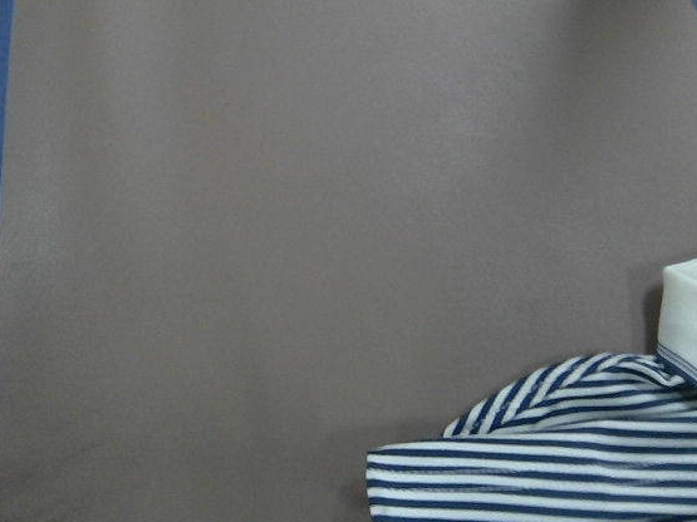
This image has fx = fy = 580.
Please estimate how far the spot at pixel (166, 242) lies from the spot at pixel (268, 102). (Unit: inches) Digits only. 3.7
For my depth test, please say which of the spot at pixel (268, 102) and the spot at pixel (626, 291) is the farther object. spot at pixel (268, 102)
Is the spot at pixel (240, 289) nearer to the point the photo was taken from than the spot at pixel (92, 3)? yes
